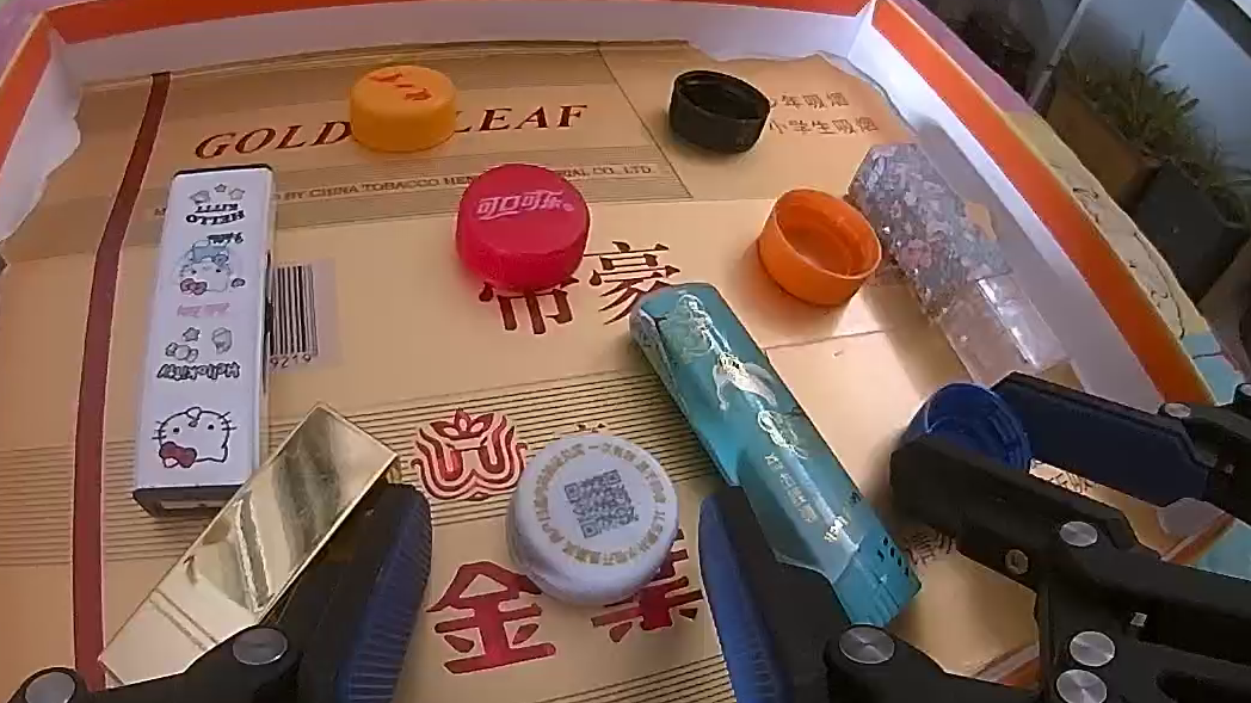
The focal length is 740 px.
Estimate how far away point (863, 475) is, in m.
0.150
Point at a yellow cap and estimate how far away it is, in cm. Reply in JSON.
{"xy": [401, 106], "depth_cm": 18.6}
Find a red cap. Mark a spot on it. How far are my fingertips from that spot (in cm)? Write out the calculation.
Where the fingertips would meet: at (568, 506), depth ≈ 13.1 cm
Red cap: at (521, 214), depth ≈ 16.1 cm
Forward = object depth − fingertip depth = 16.1 − 13.1 = 3.0 cm
Right of the fingertips ≈ -1.0 cm
Down from the fingertips ≈ -5.7 cm
Distance = √(forward² + right² + down²) = √(3.0² + (-1.0)² + (-5.7)²) = 6.5 cm
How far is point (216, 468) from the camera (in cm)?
11.6
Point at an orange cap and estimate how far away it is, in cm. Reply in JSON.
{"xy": [832, 241], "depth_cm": 18.5}
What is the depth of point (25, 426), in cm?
12.2
